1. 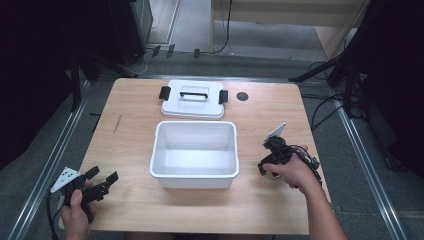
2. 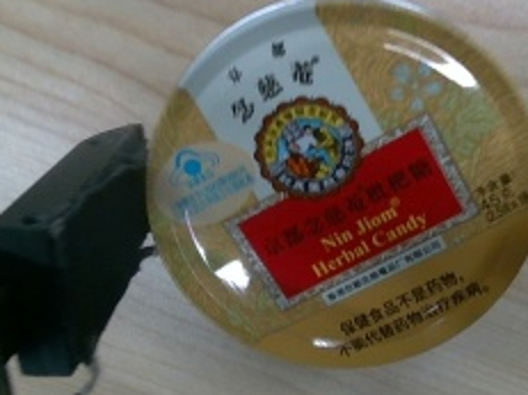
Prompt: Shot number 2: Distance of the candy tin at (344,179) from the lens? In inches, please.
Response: Close to 3.0 inches.

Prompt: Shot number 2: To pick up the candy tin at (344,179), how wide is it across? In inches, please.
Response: About 2.4 inches, judging by the image.

